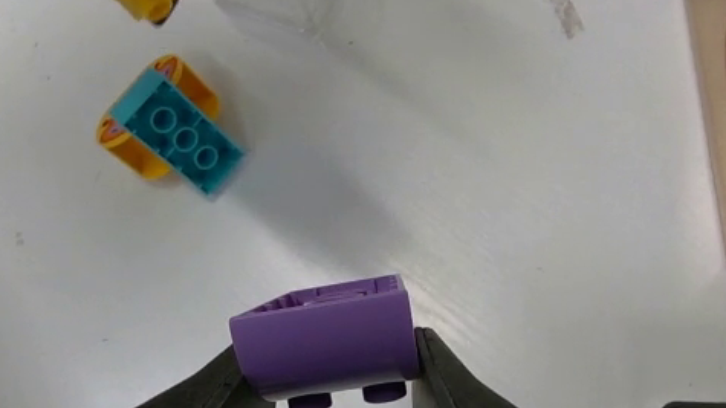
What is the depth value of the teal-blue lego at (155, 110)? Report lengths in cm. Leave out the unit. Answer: 28.9
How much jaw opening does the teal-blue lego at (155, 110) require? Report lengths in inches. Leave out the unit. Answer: 1.2
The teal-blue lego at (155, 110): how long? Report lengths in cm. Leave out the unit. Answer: 6.8
